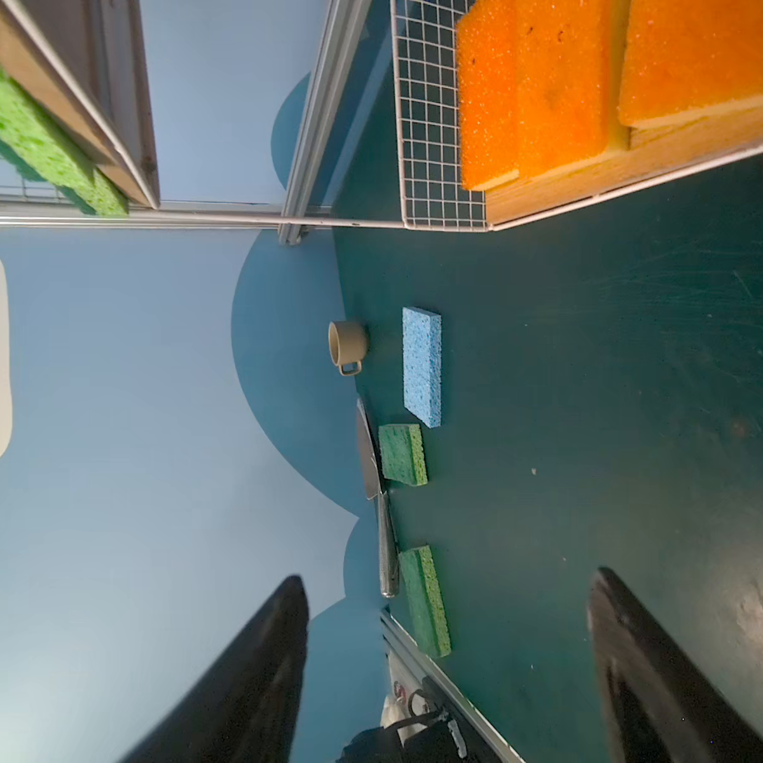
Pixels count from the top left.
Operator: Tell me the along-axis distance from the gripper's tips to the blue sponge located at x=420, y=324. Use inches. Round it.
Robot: 15
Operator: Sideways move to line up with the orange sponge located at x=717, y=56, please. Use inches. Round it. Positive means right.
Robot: 4
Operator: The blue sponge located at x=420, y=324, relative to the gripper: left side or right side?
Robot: left
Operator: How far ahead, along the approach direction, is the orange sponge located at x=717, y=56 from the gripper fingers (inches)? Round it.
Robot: 5
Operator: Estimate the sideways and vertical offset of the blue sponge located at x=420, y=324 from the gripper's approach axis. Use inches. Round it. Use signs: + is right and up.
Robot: [-1, -4]
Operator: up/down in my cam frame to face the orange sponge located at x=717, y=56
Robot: up
